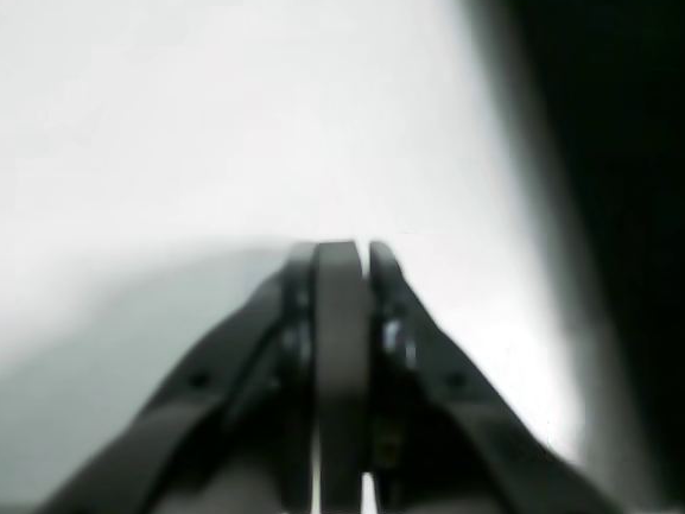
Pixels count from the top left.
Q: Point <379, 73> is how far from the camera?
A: Around 13.0 cm
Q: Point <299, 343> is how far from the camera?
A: Around 9.5 cm
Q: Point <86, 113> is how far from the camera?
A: Around 12.2 cm
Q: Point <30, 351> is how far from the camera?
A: Around 11.8 cm
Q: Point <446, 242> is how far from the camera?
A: Around 12.9 cm
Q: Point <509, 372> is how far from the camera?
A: Around 12.9 cm
